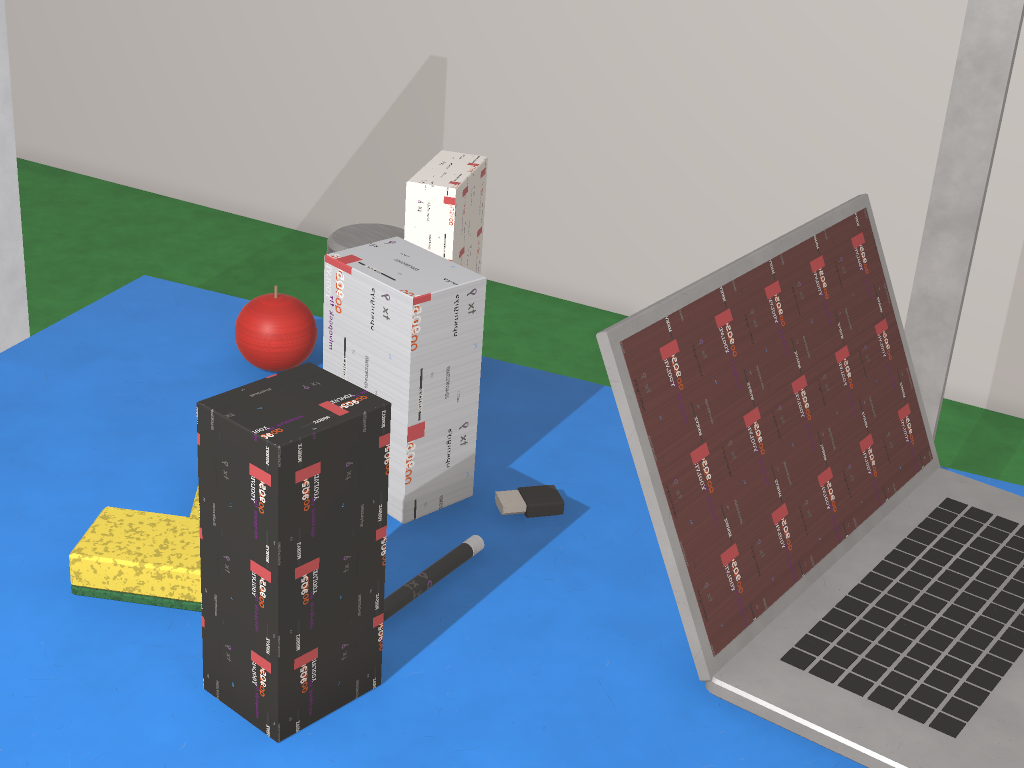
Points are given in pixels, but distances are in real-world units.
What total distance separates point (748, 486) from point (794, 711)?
14.7 cm

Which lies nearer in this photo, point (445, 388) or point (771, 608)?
point (771, 608)

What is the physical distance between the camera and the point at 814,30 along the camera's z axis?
3269 millimetres

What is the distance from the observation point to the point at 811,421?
3.378 ft

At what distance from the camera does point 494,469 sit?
1.141 m

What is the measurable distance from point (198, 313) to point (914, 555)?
658 millimetres

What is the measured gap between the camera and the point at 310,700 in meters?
0.854

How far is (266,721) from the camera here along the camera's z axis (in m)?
0.847

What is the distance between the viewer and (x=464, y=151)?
12.398 ft

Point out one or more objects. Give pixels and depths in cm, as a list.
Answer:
- marker [431, 575]: 98.9 cm
- plug [530, 501]: 108.0 cm

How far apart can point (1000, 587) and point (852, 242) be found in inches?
10.36

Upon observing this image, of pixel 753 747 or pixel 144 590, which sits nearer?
pixel 753 747

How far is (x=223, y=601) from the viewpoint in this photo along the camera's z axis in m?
0.842

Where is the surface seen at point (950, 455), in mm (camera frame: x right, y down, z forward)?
(906, 148, 3184)

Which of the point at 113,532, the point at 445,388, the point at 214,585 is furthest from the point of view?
the point at 445,388

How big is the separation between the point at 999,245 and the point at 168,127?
7.254ft

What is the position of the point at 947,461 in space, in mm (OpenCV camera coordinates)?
(893, 159, 3159)

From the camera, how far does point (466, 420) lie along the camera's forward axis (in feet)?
3.504
